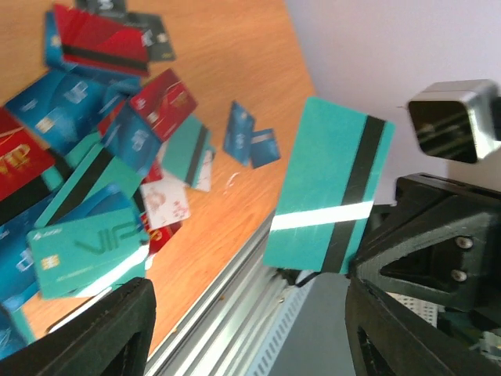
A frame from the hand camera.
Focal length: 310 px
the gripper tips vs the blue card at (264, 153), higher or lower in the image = Lower
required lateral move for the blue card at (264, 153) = Right
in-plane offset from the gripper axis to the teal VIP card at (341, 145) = Right: 0.045 m, up: 0.024 m
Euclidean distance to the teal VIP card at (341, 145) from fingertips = 0.090 m
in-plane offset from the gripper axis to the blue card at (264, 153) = Right: 0.020 m, down: 0.095 m
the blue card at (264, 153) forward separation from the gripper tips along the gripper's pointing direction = 0.393 m
